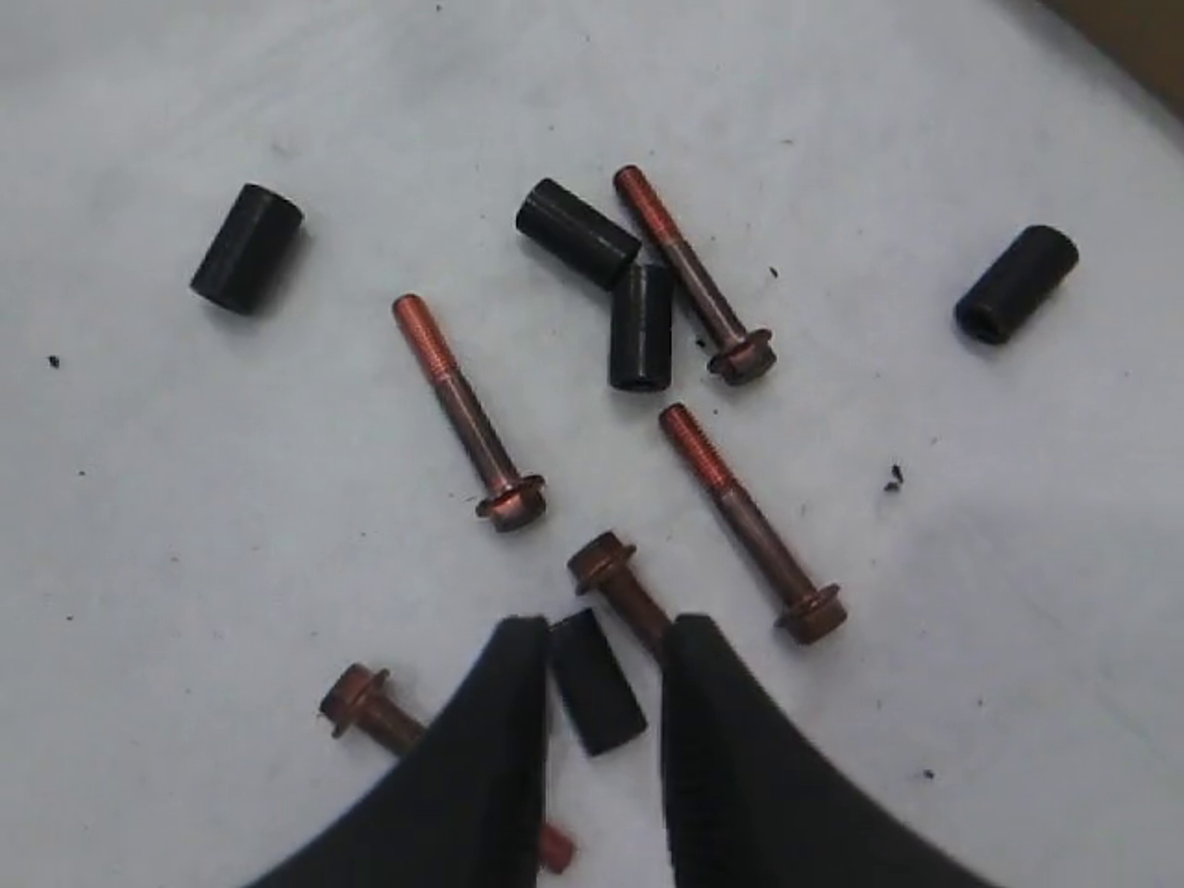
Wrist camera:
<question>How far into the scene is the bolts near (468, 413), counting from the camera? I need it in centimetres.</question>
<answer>24.5 centimetres</answer>
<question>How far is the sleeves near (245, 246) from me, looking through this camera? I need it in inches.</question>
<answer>9.8 inches</answer>
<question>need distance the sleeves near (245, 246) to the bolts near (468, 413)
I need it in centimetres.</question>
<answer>7.7 centimetres</answer>
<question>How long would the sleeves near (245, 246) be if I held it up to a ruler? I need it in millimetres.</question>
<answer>35 millimetres</answer>
